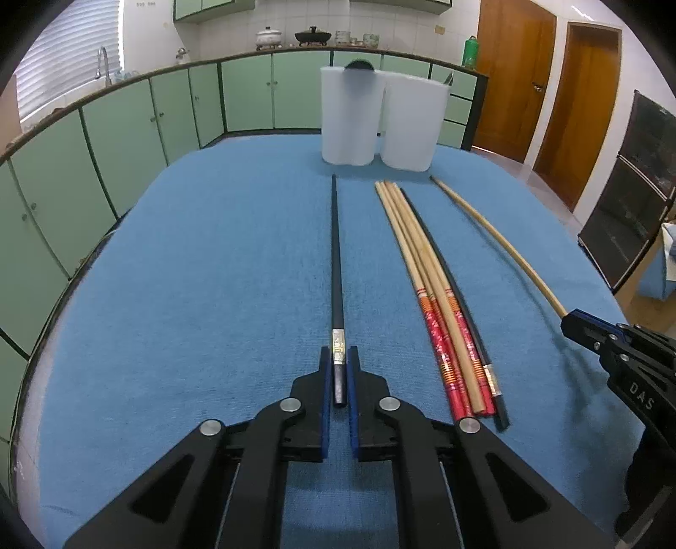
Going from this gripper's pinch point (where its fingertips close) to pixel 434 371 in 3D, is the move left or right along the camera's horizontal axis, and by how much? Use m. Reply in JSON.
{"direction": "right", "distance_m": 0.055}

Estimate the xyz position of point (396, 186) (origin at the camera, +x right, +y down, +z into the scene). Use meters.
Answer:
(0.063, -0.108, 0.257)

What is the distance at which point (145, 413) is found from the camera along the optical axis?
104 millimetres

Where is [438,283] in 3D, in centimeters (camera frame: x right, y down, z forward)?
(6.9, -0.3, 16.9)

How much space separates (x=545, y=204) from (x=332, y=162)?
2.10m

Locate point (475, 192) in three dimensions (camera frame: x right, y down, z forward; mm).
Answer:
(178, -123, 285)

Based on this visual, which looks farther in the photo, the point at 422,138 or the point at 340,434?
the point at 422,138

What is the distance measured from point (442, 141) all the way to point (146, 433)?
2.32 meters

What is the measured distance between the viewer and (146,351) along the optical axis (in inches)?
5.07

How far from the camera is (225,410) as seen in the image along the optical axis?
0.11 m

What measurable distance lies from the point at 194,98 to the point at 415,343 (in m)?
2.11

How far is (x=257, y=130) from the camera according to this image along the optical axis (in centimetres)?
188.9

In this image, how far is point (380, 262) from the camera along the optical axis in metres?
0.19

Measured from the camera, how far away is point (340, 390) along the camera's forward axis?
11.7 cm

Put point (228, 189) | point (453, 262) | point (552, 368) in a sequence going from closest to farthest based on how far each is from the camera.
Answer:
point (552, 368), point (453, 262), point (228, 189)

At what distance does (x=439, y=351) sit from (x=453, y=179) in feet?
0.86

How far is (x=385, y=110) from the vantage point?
24.6cm

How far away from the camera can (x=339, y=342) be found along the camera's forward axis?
13.6 cm

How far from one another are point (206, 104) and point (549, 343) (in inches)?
90.96

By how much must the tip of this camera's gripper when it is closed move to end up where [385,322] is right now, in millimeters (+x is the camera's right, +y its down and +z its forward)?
(30, -14, 25)

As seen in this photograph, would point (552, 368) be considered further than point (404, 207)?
No

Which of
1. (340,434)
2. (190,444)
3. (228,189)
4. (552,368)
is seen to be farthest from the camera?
(228,189)

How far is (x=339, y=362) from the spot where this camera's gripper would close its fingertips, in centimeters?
0.5

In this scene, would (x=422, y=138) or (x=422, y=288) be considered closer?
(x=422, y=288)

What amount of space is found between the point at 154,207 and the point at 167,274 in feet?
0.42

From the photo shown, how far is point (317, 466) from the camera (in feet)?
0.33

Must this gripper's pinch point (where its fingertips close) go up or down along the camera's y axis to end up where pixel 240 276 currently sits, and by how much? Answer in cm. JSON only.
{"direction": "up", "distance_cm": 4.2}
